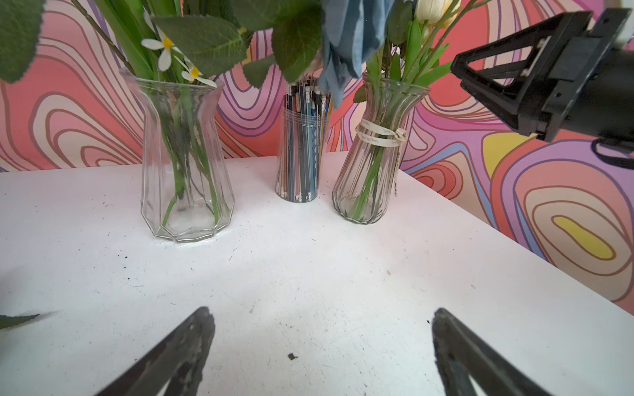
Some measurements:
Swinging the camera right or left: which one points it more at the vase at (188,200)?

left

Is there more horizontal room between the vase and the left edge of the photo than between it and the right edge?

no

